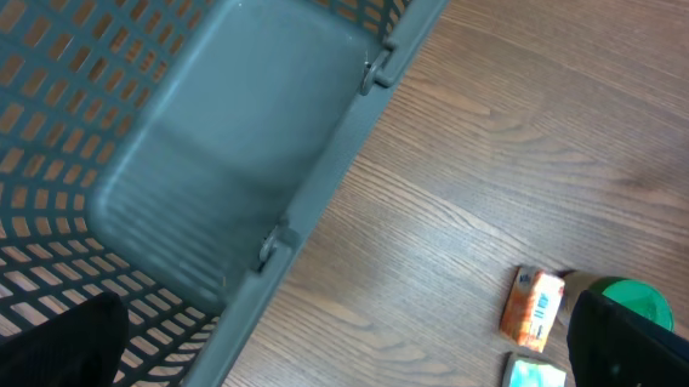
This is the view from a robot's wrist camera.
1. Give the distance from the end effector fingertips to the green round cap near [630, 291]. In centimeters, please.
Estimated at 37.2 cm.
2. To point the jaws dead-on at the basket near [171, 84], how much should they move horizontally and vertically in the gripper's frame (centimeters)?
Aligning the claw with the basket near [171, 84] in the gripper's own frame takes 19.5 cm left and 3.5 cm down.
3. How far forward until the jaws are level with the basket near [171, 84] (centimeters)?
Around 39.3 cm forward.
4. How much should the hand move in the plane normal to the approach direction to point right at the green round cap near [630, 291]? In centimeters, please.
Move the gripper 26.3 cm right and 17.4 cm down.
